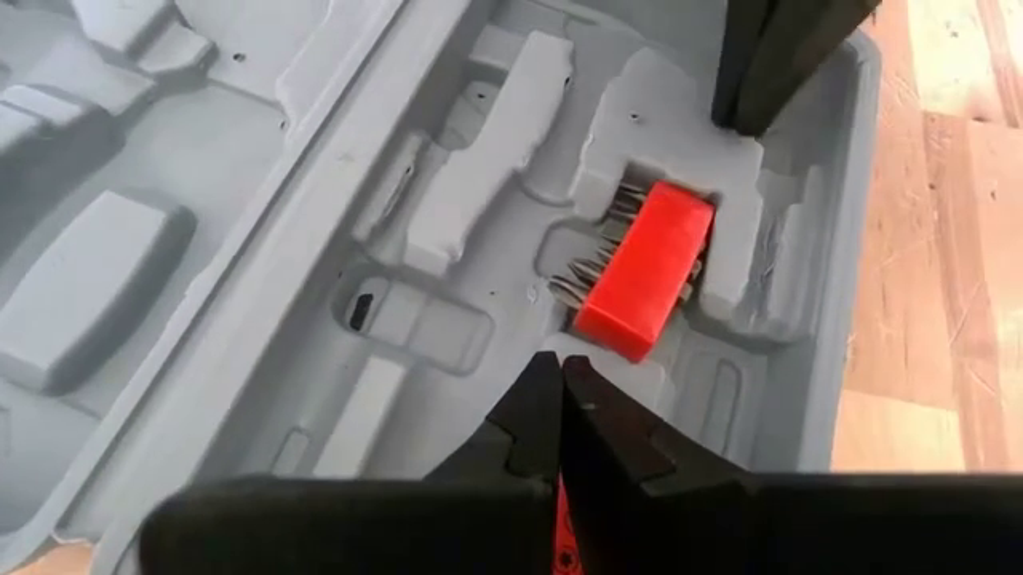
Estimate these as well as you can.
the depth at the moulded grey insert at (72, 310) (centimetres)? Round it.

Approximately 12 cm.

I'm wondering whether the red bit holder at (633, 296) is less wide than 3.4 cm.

Yes.

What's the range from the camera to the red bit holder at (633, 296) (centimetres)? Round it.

Approximately 11 cm.

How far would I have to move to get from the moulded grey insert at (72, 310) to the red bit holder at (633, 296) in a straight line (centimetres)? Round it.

Approximately 13 cm.

